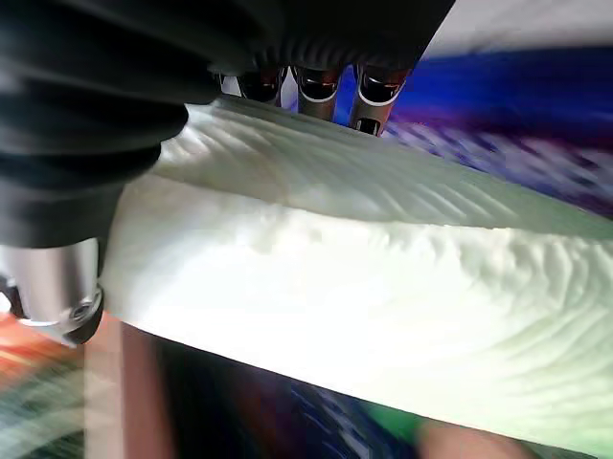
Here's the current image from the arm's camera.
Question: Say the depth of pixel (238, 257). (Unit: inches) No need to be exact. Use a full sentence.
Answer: From the viewpoint of this photo, pixel (238, 257) is 4 in away.

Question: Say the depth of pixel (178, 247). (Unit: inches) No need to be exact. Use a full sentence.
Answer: From the viewpoint of this photo, pixel (178, 247) is 4 in away.

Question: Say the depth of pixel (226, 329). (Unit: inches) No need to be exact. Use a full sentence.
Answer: From the viewpoint of this photo, pixel (226, 329) is 4 in away.

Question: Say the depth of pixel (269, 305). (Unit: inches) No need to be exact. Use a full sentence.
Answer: From the viewpoint of this photo, pixel (269, 305) is 4 in away.

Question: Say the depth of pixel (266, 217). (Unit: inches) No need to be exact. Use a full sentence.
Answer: From the viewpoint of this photo, pixel (266, 217) is 4 in away.

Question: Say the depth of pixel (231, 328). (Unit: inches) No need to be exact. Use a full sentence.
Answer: From the viewpoint of this photo, pixel (231, 328) is 4 in away.

